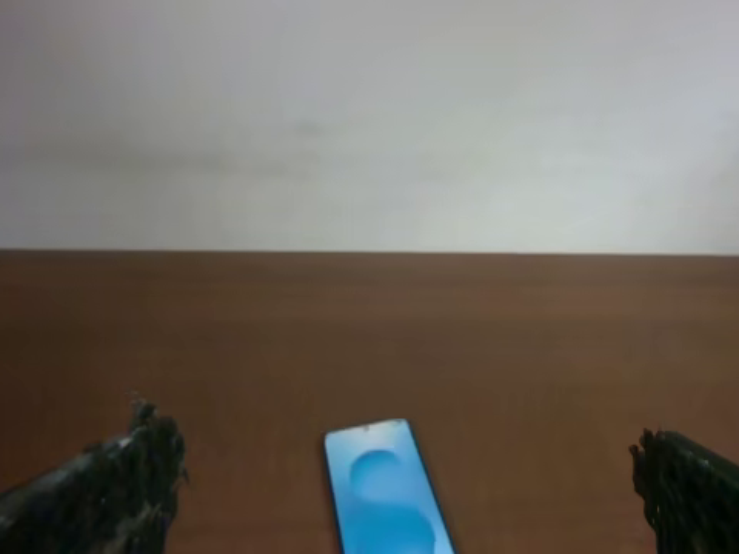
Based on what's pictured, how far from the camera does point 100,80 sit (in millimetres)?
579

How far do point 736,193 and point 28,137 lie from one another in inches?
35.36

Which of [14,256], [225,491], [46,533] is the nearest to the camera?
[46,533]

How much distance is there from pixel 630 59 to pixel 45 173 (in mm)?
706

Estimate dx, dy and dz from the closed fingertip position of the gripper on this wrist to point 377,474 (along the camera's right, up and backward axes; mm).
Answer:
(-2, -121, -296)

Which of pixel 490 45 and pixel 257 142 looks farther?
pixel 257 142

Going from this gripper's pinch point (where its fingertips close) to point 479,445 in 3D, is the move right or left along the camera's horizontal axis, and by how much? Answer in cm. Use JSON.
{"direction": "right", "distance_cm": 8.6}

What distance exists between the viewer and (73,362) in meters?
0.514

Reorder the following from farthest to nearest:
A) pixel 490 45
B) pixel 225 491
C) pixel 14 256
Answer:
pixel 14 256, pixel 490 45, pixel 225 491

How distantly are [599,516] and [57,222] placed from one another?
2.282 ft

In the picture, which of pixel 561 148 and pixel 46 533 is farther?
pixel 561 148

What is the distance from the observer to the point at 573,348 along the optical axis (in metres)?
0.525

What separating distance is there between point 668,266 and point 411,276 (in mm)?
367

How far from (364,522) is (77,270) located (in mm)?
494

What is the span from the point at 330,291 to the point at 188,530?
1.005ft

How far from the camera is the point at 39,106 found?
0.595 metres

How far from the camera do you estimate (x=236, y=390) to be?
1.578 feet

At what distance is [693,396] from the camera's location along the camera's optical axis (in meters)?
0.464

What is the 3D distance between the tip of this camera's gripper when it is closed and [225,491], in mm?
345

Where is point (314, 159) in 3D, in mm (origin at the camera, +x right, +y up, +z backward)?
(-66, 144, -624)

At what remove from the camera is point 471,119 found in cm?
59.2

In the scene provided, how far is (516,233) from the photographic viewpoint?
2.215 feet

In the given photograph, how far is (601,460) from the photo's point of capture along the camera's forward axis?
15.99 inches

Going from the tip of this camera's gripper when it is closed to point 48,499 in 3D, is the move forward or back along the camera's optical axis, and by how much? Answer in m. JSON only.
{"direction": "back", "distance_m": 0.024}

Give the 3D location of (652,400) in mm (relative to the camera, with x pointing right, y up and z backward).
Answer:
(275, -121, -459)

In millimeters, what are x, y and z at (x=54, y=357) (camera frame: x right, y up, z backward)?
(-306, -79, -518)

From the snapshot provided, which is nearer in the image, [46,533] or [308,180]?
[46,533]
